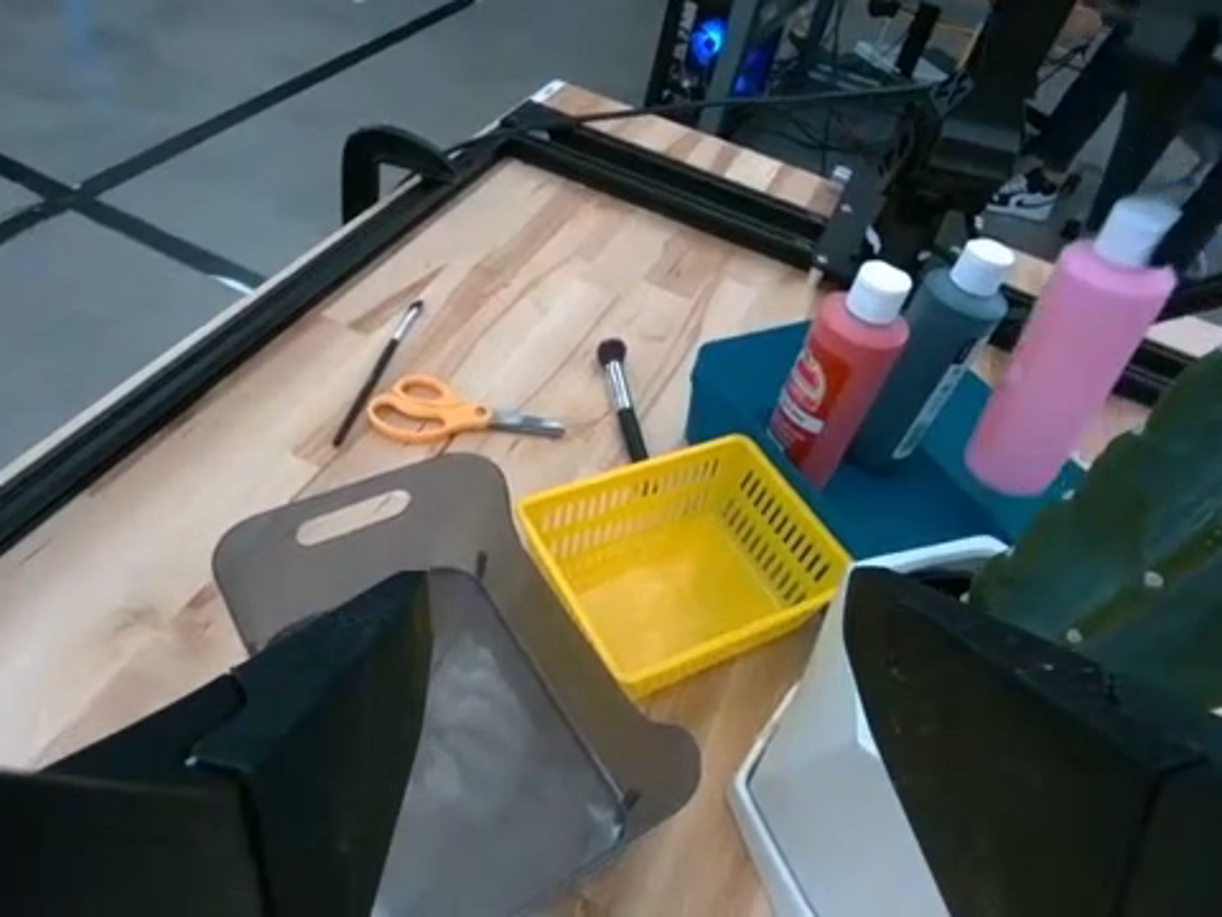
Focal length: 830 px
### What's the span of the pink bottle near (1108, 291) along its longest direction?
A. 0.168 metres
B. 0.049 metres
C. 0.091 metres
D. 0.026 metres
A.

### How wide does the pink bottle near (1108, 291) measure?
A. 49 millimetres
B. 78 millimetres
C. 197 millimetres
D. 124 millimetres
A.

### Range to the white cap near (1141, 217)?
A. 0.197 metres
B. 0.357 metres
B.

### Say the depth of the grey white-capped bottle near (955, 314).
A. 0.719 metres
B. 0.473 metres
B.

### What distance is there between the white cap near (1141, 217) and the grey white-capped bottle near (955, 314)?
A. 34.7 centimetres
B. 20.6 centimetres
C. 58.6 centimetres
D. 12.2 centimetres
D.

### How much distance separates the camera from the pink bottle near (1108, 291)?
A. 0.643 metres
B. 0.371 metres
B.

